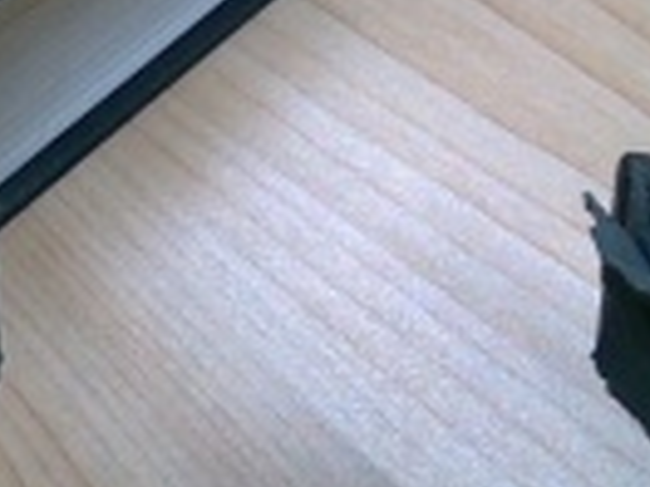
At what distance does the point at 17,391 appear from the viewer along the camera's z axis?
12.9cm

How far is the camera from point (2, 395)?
0.129m

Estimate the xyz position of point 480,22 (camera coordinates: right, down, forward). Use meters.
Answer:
(0.024, -0.035, 0.170)

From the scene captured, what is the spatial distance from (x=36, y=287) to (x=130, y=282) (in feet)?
0.040

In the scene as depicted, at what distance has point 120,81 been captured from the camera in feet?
0.501

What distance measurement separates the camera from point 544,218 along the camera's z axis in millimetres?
152

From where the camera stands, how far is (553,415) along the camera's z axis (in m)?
0.137

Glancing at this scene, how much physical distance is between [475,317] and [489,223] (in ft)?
0.049

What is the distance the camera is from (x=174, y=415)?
13.0cm

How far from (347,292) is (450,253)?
0.051 feet

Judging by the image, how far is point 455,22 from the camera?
16.9 cm

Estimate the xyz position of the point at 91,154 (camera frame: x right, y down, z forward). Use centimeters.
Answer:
(-3.3, -1.3, 14.9)

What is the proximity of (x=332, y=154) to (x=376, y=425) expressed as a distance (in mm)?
40

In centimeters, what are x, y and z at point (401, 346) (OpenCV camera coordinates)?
(0.9, 1.3, 13.9)

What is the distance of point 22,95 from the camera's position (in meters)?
0.138

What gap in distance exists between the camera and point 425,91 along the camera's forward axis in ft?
0.530
